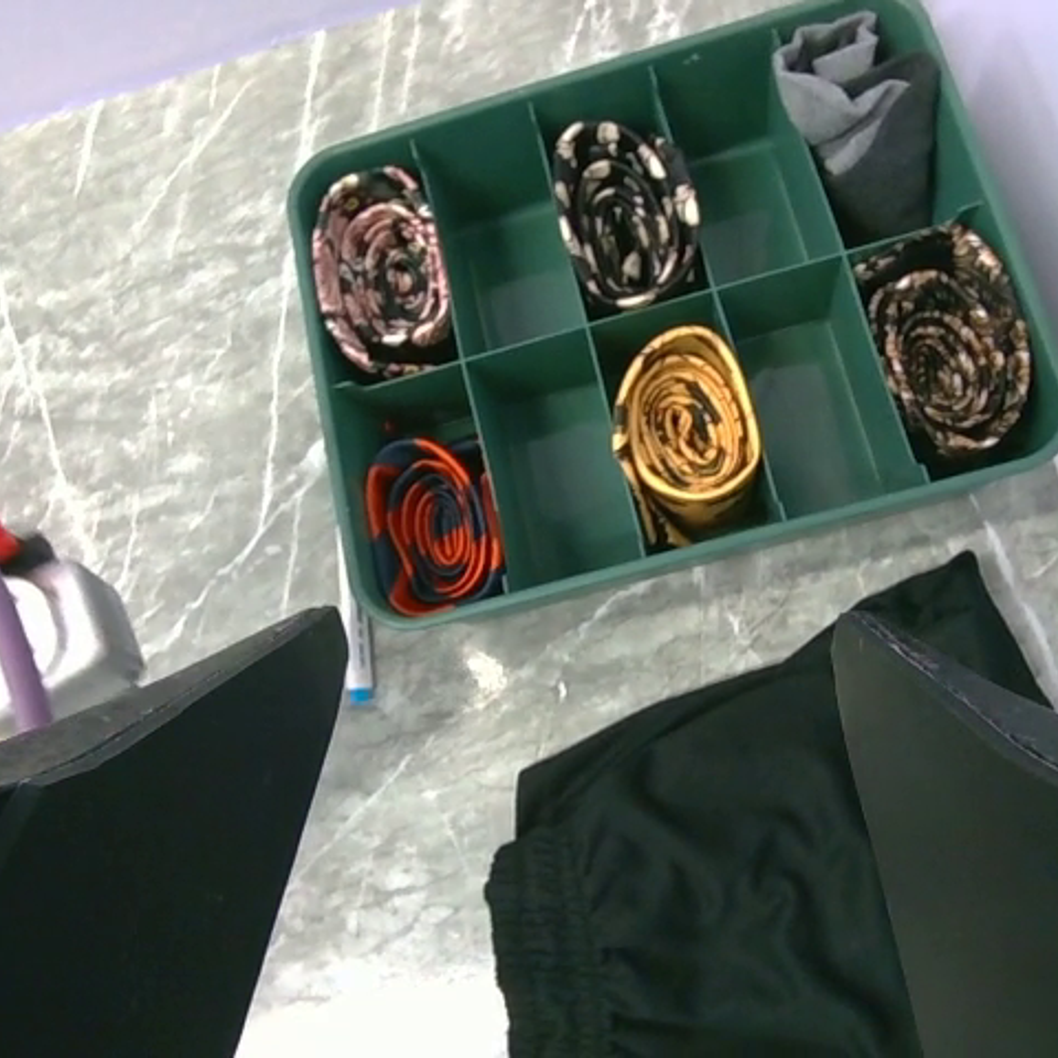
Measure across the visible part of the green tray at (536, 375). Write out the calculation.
Actual size ≈ 30.5 cm
Edge pixels: (322, 412), (1003, 212)
Size in pixels = sqrt((1003 - 322)^2 + (412 - 212)^2) = 710 px
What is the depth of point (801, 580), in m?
0.425
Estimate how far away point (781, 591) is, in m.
0.425
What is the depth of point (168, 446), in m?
0.487
